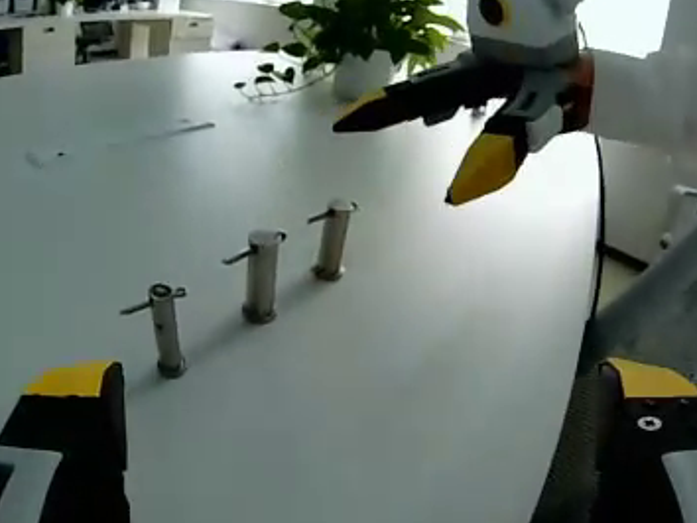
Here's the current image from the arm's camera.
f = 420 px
Question: Estimate the distance from the camera to point (63, 42). Use centimeters. Just the number.
Answer: 198.4

Question: Based on this photo, what's the distance between point (621, 199) and point (109, 250) in centimeters? Just the number.
Answer: 244.9

Question: Do you have the potted plant in sight? Return a boolean.
Answer: true

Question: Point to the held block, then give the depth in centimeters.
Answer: not in frame

